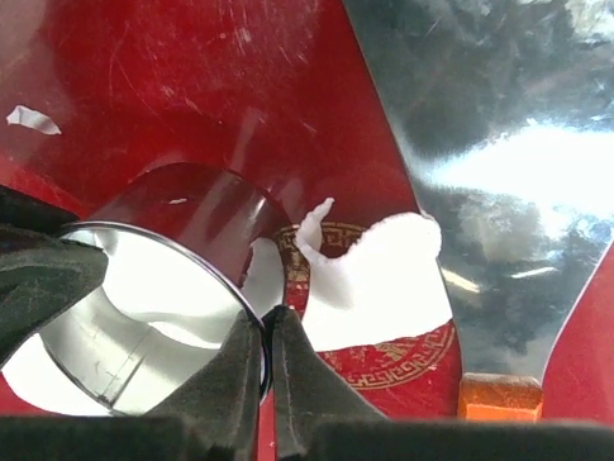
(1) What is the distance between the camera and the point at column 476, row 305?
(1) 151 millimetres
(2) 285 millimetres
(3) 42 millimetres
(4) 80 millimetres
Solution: 1
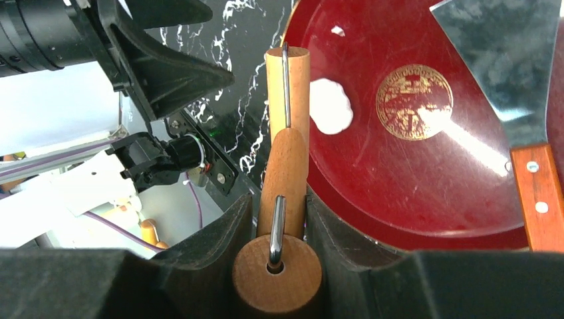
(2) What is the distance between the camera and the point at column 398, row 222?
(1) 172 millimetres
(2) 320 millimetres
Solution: 2
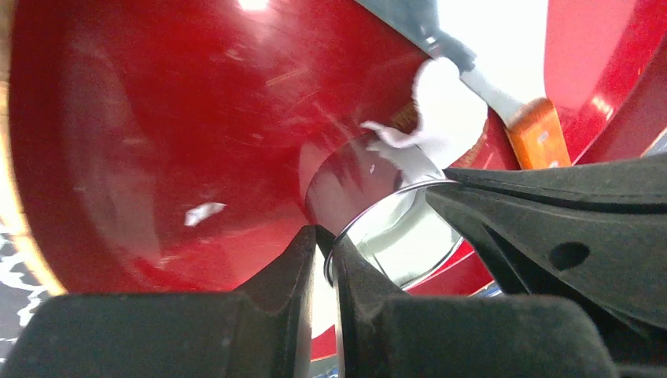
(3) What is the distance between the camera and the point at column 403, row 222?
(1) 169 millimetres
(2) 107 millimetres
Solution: 1
